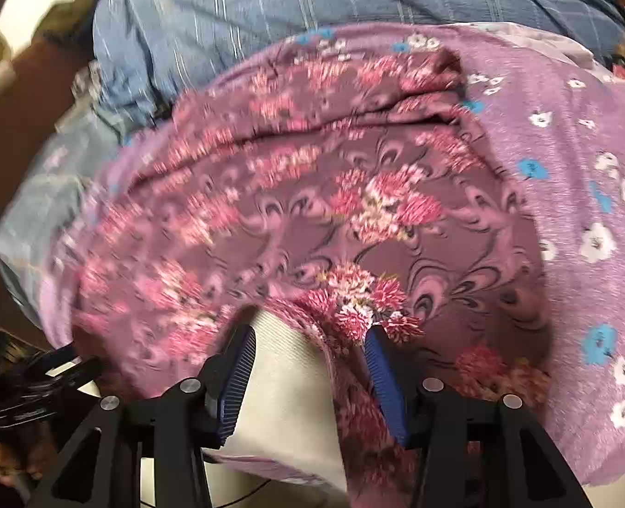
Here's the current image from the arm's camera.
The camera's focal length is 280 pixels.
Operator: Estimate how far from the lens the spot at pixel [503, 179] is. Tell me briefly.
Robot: Relative to the camera, the spot at pixel [503, 179] sits at a depth of 158 mm.
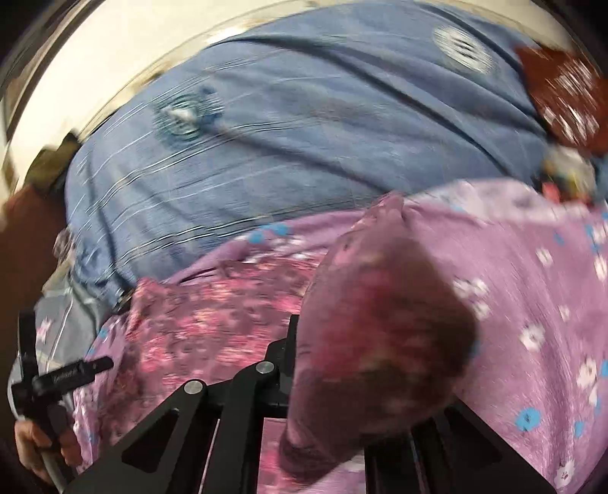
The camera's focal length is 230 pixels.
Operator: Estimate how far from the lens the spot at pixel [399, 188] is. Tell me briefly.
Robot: Relative to the camera, the spot at pixel [399, 188] sits at a depth of 349 mm.
